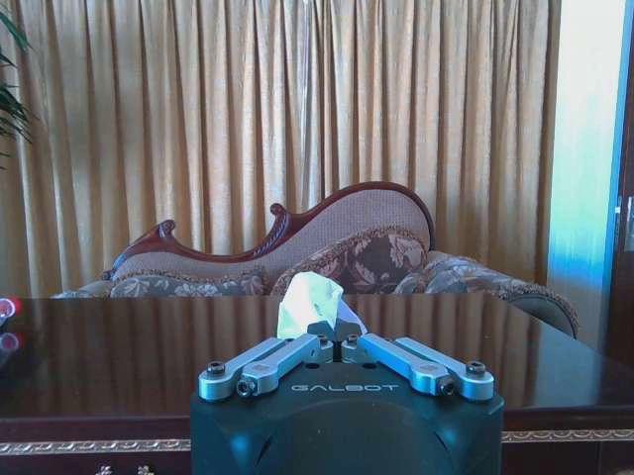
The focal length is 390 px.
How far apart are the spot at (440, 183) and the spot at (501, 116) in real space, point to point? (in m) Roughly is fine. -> 0.6
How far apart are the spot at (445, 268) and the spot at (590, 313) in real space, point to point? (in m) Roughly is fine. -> 0.9
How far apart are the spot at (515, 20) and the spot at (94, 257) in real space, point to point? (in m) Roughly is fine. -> 3.1
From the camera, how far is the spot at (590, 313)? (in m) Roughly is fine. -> 1.9
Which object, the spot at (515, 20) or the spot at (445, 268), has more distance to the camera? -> spot at (515, 20)
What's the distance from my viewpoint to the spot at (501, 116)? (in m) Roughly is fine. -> 2.5
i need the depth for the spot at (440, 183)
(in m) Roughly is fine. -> 2.5
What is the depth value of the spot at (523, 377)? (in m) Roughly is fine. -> 0.5
